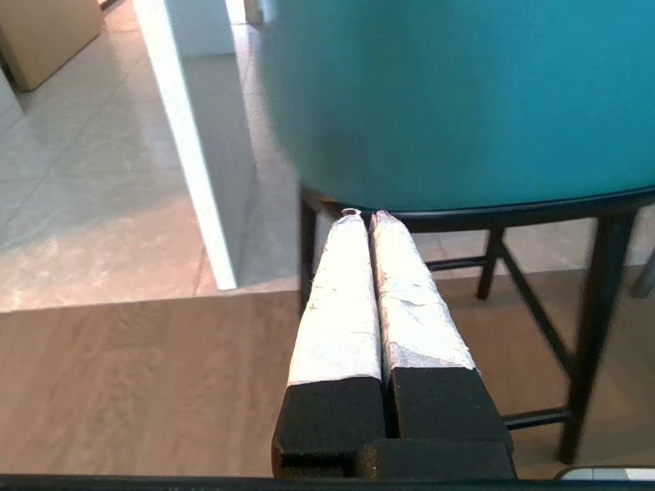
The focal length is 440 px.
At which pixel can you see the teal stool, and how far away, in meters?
(503,95), 0.250 meters

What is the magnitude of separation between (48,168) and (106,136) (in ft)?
0.827

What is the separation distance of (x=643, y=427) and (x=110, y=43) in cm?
303.8

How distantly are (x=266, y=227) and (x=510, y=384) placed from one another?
0.721m

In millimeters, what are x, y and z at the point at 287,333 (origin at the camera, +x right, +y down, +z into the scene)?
(-85, 190, 952)

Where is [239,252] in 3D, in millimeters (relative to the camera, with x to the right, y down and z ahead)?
(-222, 18, 1115)

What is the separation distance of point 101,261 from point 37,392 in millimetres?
377

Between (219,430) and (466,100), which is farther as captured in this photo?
(219,430)

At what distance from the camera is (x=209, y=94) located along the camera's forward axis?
2.925ft

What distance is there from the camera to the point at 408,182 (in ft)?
0.998

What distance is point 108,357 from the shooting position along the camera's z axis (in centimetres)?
91.7

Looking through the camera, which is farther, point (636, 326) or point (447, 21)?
point (636, 326)

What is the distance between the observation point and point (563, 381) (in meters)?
0.837

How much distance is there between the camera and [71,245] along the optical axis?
47.35 inches

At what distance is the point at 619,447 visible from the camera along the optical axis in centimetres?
73.9

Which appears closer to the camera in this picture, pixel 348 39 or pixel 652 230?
pixel 348 39

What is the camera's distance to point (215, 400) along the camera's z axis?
0.836m

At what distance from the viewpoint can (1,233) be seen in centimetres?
126.0
